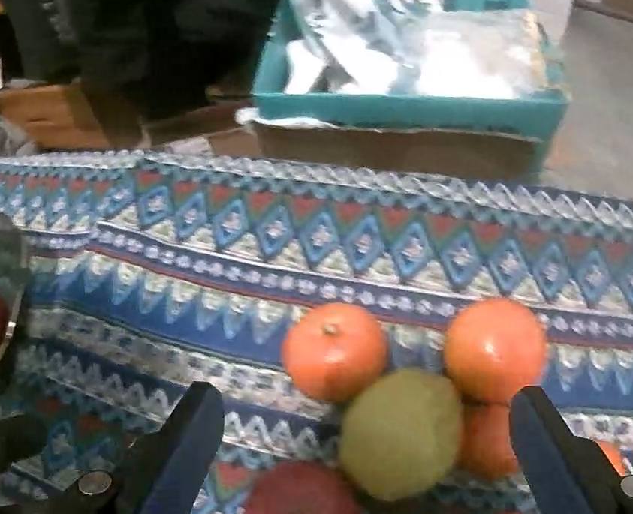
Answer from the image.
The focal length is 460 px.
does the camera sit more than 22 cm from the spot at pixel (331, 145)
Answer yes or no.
Yes

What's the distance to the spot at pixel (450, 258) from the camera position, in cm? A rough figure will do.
Approximately 33 cm

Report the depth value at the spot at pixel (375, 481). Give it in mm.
Approximately 227 mm

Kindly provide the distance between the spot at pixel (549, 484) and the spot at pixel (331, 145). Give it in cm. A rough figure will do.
Approximately 48 cm

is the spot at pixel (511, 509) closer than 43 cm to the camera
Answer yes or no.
Yes

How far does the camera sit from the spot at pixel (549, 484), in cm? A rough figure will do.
Approximately 8 cm

